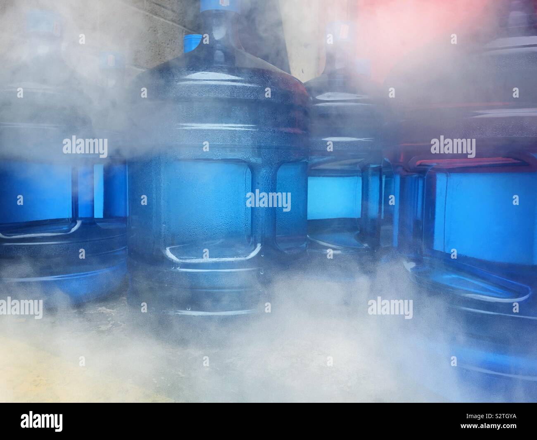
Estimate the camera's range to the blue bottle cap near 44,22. 1.01 m
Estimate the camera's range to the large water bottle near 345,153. 1.15 m
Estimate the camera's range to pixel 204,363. 0.88 m
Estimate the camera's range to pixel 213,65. 1.00 m
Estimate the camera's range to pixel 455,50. 0.94 m
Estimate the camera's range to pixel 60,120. 1.04 m
